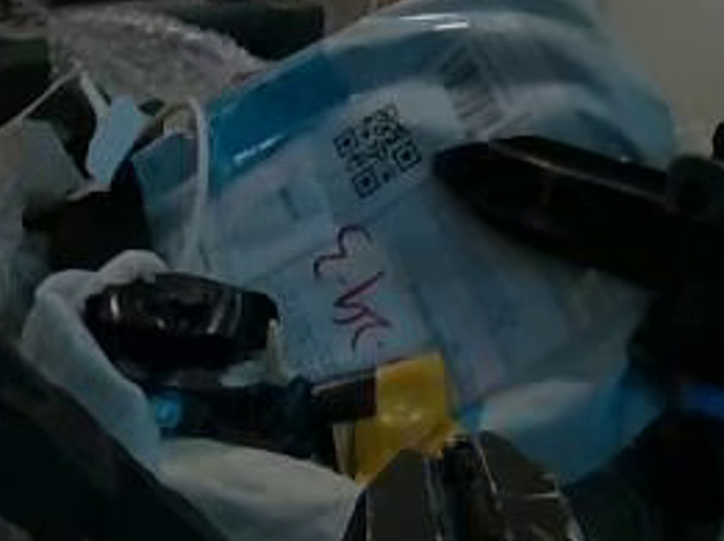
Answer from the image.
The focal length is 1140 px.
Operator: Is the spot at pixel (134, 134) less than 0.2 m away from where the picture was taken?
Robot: no
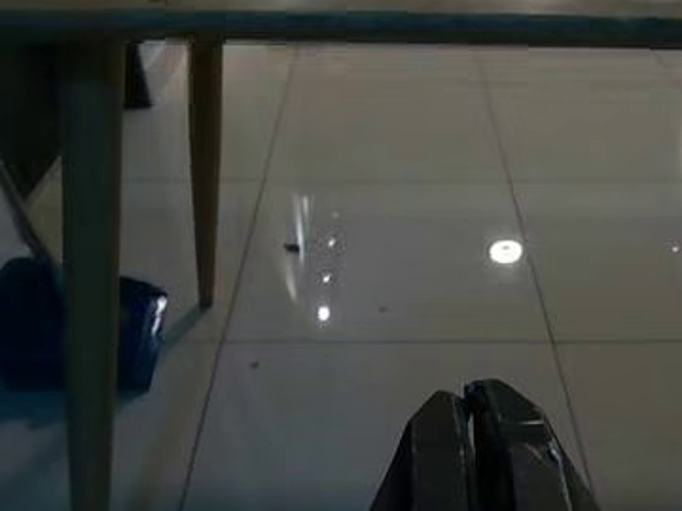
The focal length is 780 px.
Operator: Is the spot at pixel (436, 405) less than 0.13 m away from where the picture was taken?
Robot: yes
